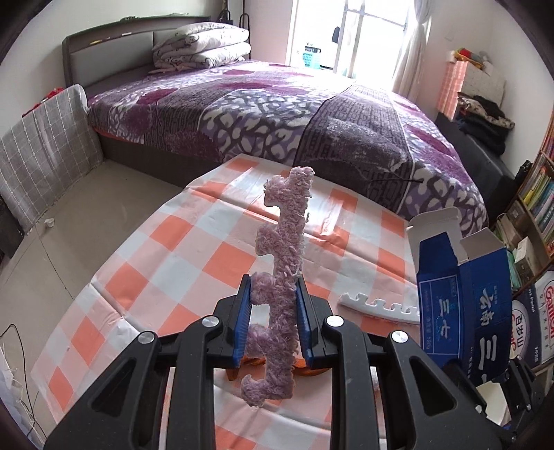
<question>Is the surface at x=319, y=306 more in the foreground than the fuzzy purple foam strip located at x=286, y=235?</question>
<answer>yes</answer>
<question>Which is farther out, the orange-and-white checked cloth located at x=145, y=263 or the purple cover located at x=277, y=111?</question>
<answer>The purple cover lies farther out.</answer>
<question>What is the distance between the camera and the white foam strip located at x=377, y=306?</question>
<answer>Roughly 24.5 cm from the viewpoint.</answer>
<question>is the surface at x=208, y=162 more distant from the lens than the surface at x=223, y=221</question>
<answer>yes</answer>
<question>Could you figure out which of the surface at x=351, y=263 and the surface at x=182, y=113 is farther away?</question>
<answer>The surface at x=182, y=113 sits farther back.</answer>
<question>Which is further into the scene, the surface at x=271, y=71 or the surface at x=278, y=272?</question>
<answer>That would be the surface at x=271, y=71.</answer>
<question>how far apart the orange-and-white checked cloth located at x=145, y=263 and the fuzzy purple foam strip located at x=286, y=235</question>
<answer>24.5 cm</answer>
